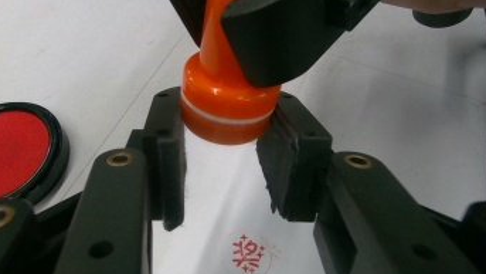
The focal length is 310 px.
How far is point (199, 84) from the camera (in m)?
0.08
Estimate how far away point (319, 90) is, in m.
0.20
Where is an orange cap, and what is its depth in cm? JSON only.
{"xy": [227, 107], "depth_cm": 8.2}
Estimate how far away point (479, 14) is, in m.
0.23
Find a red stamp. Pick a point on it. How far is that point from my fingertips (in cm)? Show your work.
Where the fingertips would meet: at (214, 130), depth ≈ 10.8 cm
Red stamp: at (245, 249), depth ≈ 14.9 cm
Ahead = object depth - fingertip depth = 14.9 - 10.8 = 4.1 cm
Right of the fingertips ≈ 1.7 cm
Down from the fingertips ≈ 5.6 cm
Straight-line distance = √(ahead² + right² + down²) = √(4.1² + 1.7² + 5.6²) = 7.1 cm
